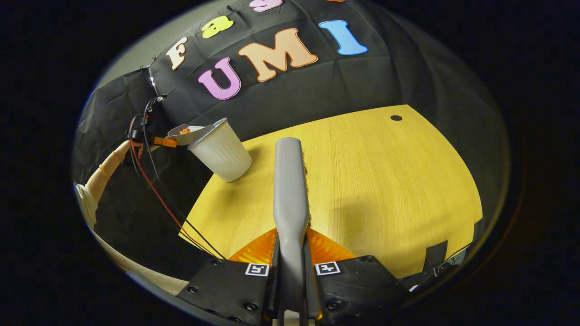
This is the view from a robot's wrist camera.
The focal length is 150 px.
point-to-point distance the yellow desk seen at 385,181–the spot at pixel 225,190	23 inches.
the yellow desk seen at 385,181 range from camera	13 inches.
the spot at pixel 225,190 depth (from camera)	22 inches.
